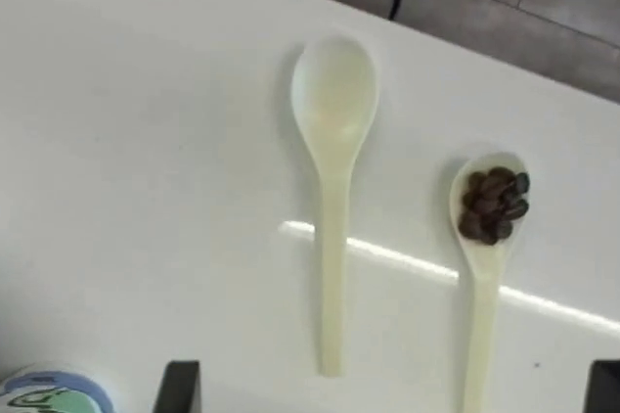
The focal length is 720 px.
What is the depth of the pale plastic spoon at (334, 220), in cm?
31.3
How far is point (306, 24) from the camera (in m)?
0.292
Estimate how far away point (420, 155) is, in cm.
31.0
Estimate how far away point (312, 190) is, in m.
0.310
